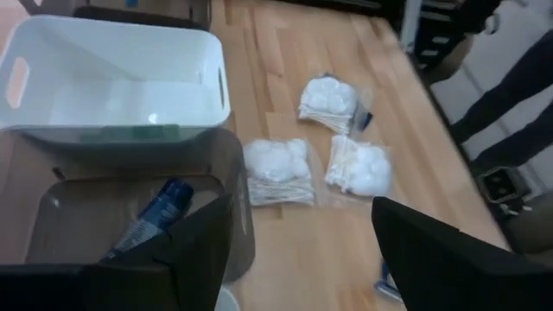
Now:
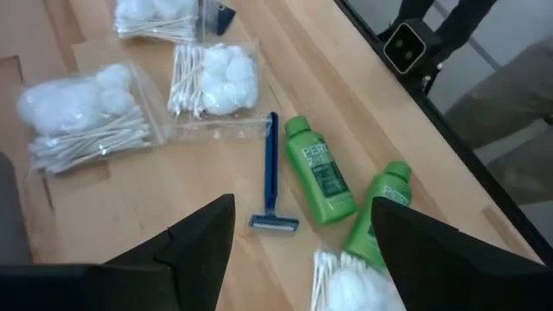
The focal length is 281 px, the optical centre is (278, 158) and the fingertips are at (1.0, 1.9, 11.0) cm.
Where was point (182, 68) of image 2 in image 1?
[339, 153]
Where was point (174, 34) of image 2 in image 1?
[336, 125]
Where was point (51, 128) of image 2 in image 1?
[262, 175]
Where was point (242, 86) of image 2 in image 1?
[379, 180]
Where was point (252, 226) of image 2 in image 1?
[376, 288]
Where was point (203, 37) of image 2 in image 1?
[352, 132]
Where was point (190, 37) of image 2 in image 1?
[346, 131]
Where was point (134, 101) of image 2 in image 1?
[308, 170]
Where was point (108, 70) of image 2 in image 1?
[295, 142]
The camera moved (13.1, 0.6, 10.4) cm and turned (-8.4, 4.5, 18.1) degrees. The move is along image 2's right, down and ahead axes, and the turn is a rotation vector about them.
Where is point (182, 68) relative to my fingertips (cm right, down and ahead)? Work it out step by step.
Match in image 1: (339, 153)
Lens distortion: small
Corrected for the turn = (339, 153) rotated by (8.4, -4.5, -18.1) degrees = (306, 97)
Shift in x = 306 - 182 = 124 px
Pixels from centre = 306 - 278 = 28 px
Depth = (focal length * move right - pixels from centre * move ahead) / shift = (281 * 13.1 - 28 * 10.4) / 124 = (3681.1 - 291.2) / 124 = 3389.9 / 124 = 27.3 cm
Right of the camera = (x - centre x) * depth / focal length = (182 - 278) * 27.3 / 281 = -9.3 cm
Down from the camera = (y - centre y) * depth / focal length = (68 - 158) * 27.3 / 281 = -8.7 cm
From the fingertips = (right, down, depth) - fingertips = (-9.3, -8.7, 27.3) - (1.0, 1.9, 11.0) = (-10.3, -10.6, 16.3) cm
Is that point where the fingertips would close? no
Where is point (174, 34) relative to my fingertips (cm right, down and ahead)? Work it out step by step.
Match in image 1: (336, 125)
Lens distortion: small
Corrected for the turn = (336, 125) rotated by (8.4, -4.5, -18.1) degrees = (295, 70)
Shift in x = 295 - 174 = 121 px
Pixels from centre = 295 - 278 = 17 px
Depth = (focal length * move right - pixels from centre * move ahead) / shift = (281 * 13.1 - 17 * 10.4) / 121 = (3681.1 - 176.8) / 121 = 3504.3 / 121 = 29.0 cm
Right of the camera: about -10.8 cm
Down from the camera: about -12.9 cm
From the fingertips = (right, down, depth) - fingertips = (-10.8, -12.9, 29.0) - (1.0, 1.9, 11.0) = (-11.8, -14.8, 18.0) cm
Is that point where the fingertips would close? no
